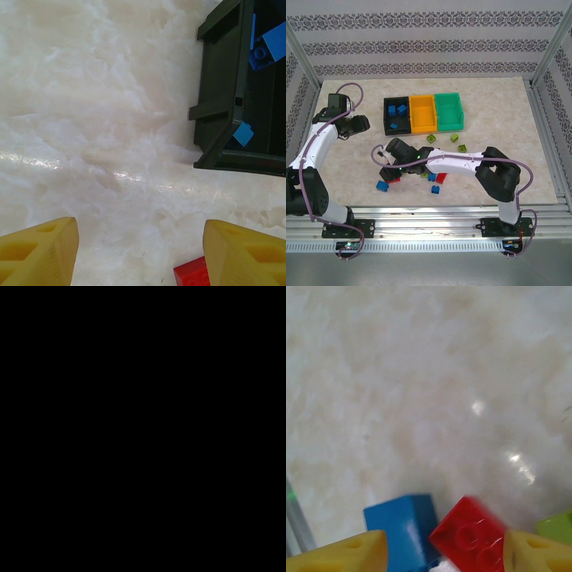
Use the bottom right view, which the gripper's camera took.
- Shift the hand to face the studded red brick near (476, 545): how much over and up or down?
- right by 1.7cm, then down by 4.3cm
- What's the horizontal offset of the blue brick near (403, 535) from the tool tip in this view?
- left by 2.2cm
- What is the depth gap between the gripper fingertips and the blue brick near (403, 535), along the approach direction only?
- 4.5cm
